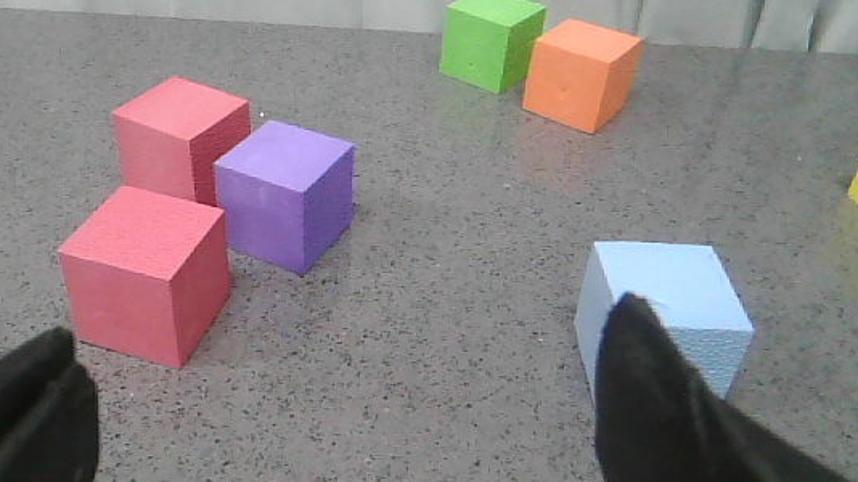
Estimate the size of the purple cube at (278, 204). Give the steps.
Actual size ~ 8.2 cm
Endpoints: (263, 259), (301, 128)
Size in pixels = sqrt((301 - 263)**2 + (259 - 128)**2) = 136 px
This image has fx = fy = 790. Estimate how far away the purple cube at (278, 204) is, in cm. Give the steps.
Depth = focal length * actual size / size in pixels = 790 * 8.2 / 136 = 47.6 cm
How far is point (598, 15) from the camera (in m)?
0.737
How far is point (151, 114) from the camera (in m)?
0.486
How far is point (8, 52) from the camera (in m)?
0.688
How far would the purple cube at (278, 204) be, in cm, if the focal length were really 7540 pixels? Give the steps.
Depth = focal length * actual size / size in pixels = 7540 * 8.2 / 136 = 454.6 cm
